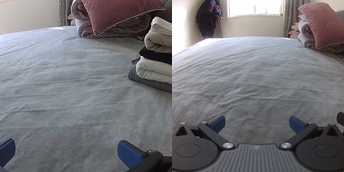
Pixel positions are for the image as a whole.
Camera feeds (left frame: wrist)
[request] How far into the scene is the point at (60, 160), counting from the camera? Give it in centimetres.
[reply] 17.1cm
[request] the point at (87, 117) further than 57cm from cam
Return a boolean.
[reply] false
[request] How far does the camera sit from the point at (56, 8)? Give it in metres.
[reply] 2.304m
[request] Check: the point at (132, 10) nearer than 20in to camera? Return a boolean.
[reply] false
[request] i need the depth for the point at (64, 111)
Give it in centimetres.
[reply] 26.1cm
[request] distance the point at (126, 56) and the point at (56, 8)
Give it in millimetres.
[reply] 2184mm
